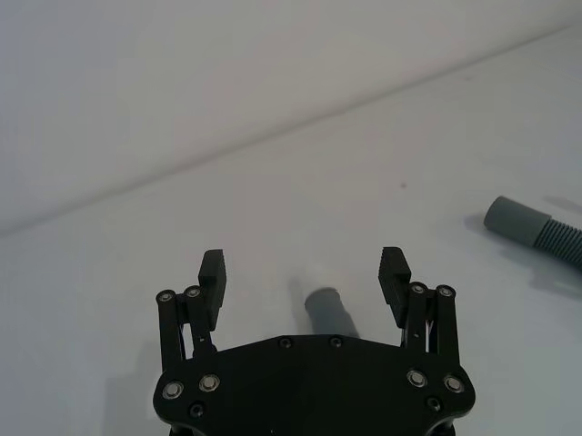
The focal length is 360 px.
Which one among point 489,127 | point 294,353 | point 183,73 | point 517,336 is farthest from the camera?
point 489,127

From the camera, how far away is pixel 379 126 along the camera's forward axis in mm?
445

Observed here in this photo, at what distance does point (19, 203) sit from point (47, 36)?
0.138 m

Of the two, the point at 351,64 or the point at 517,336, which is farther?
the point at 351,64

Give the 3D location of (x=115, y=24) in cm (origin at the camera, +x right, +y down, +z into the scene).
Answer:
(-13.4, -14.9, 27.1)

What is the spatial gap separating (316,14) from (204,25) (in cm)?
12.6

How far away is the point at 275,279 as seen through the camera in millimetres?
269

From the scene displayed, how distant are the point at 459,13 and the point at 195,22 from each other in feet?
1.285

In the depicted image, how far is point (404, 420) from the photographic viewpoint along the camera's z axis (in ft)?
0.280

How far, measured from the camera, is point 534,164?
37.5 cm

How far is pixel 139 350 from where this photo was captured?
227 millimetres

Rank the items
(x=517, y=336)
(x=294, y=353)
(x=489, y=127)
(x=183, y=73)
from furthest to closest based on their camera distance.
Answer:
1. (x=489, y=127)
2. (x=183, y=73)
3. (x=517, y=336)
4. (x=294, y=353)

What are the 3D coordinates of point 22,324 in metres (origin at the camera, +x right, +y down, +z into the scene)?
(-0.184, 0.072, 0.243)

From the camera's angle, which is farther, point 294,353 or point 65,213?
point 65,213

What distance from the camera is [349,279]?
0.268 m

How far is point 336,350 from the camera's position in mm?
106

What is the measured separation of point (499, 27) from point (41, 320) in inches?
27.43

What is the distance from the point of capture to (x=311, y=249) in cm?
29.1

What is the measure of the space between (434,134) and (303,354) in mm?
391

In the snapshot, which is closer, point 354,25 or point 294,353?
point 294,353

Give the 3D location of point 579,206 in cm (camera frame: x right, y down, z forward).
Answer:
(26.2, -1.2, 32.0)

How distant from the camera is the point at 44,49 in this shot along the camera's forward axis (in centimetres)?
25.4

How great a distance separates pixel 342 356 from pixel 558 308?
0.222 m
